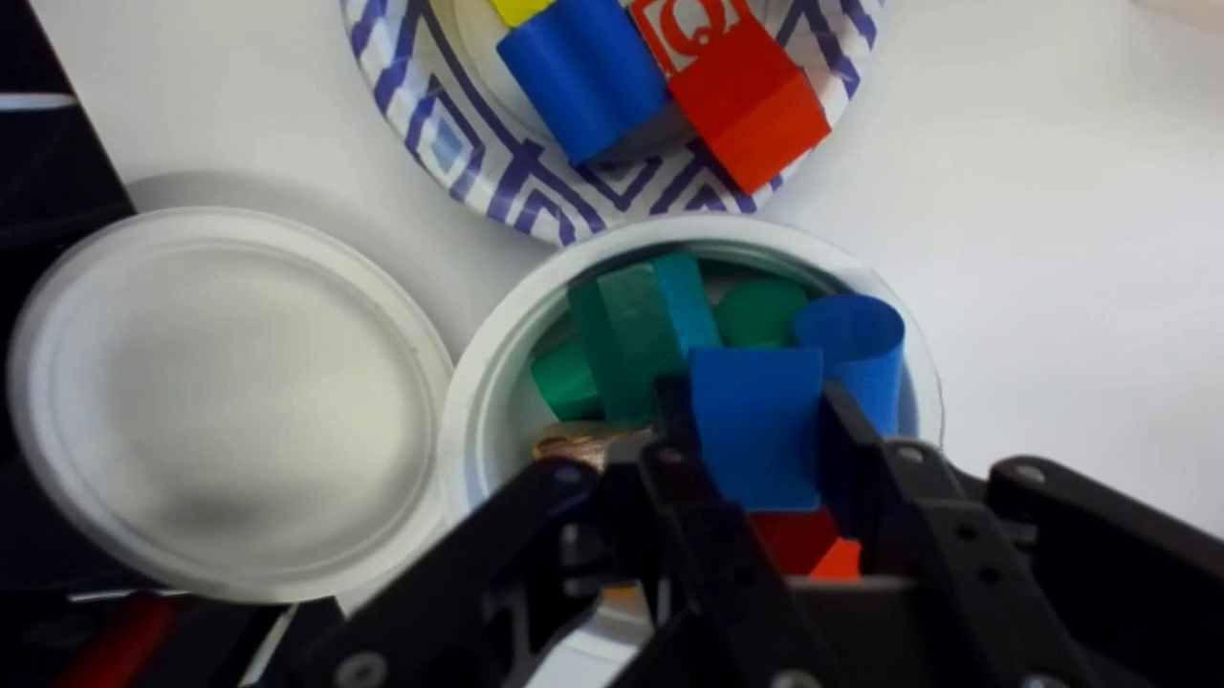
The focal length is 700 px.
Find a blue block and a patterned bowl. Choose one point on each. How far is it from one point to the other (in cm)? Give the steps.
Blue block: at (576, 53), depth ~ 19.5 cm
Patterned bowl: at (456, 108), depth ~ 21.0 cm
Offset in the image plane ~ 3.8 cm
Depth offset = 21.0 - 19.5 = 1.5 cm
Total distance = sqrt(offset in the image plane**2 + depth offset**2) = sqrt(3.8**2 + 1.5**2) = 4.1 cm
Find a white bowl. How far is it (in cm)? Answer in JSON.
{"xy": [494, 414], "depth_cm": 21.9}
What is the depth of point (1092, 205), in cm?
25.9
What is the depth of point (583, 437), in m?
0.22
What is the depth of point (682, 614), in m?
0.09
